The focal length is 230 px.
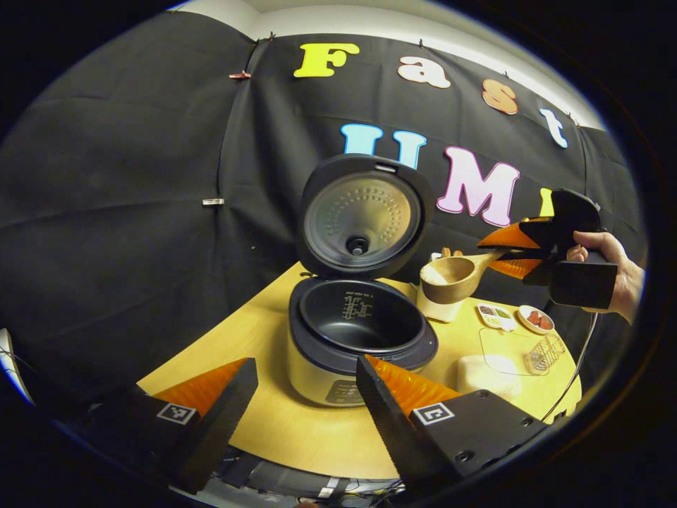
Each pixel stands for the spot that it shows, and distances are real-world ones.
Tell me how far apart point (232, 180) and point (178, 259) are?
0.445 meters

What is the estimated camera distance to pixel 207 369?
0.976 ft

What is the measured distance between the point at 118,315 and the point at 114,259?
0.218 metres

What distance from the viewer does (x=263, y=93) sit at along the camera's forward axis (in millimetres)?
729

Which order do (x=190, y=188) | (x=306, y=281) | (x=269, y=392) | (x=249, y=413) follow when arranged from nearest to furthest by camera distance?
(x=249, y=413)
(x=269, y=392)
(x=306, y=281)
(x=190, y=188)

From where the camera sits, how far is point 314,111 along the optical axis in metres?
0.766

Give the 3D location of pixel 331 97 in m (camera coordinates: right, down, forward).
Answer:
(0.003, -0.754, 0.737)

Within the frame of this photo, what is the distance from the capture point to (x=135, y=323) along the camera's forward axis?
50.5cm

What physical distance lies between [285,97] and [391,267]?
3.063 feet

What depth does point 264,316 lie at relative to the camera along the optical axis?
51.4 cm

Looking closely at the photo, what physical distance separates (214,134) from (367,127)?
62.6 cm

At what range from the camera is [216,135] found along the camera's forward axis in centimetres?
71.3

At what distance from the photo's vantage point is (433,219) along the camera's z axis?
824 mm

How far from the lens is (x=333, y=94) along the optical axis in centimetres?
73.3

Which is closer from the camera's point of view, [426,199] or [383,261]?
[426,199]

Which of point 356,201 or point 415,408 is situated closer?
point 415,408

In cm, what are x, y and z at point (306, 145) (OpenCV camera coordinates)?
(-11.7, -50.5, 82.0)

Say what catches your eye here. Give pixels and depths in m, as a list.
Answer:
- open rice cooker (360,331): 0.447 m
